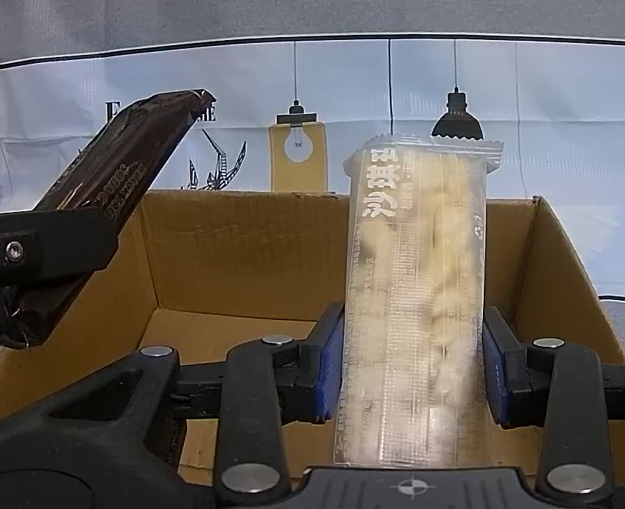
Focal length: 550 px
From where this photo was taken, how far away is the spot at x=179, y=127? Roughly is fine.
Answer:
~0.19 m
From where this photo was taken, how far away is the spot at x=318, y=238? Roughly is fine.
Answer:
~0.36 m
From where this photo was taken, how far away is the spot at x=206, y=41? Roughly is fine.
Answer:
~0.56 m
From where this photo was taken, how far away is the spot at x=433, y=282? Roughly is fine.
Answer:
~0.14 m
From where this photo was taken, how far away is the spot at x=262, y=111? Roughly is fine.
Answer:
~0.57 m
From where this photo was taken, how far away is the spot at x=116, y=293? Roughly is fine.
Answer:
~0.35 m
